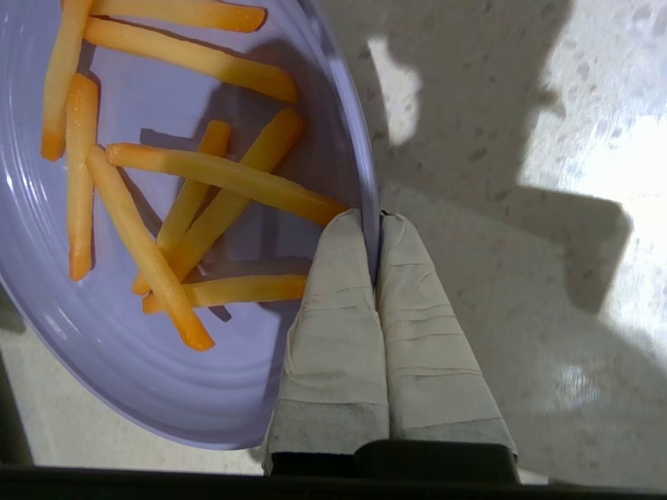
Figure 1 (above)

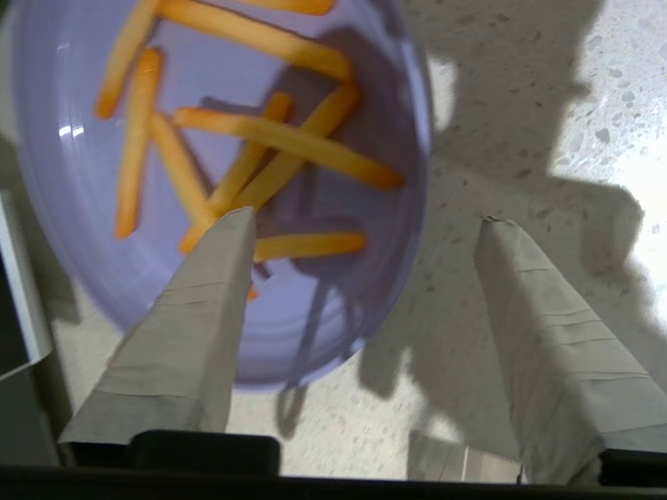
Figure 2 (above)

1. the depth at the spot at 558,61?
13.4 cm
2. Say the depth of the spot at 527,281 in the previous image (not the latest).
14.5 cm
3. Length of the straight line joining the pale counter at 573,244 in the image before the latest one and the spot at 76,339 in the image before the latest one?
22.0 cm
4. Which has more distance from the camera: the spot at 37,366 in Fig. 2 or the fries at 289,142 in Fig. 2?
the spot at 37,366 in Fig. 2
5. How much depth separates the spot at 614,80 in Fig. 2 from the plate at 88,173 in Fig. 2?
8.0 cm
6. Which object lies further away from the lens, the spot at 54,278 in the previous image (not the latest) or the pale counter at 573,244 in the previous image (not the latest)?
the spot at 54,278 in the previous image (not the latest)
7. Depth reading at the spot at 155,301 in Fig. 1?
19.0 cm
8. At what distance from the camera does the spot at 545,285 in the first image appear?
14.4 cm
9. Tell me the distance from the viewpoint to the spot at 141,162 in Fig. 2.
19.7 cm
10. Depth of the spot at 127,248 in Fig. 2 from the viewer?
21.8 cm
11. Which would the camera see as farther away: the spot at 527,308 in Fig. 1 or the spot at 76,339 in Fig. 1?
the spot at 76,339 in Fig. 1
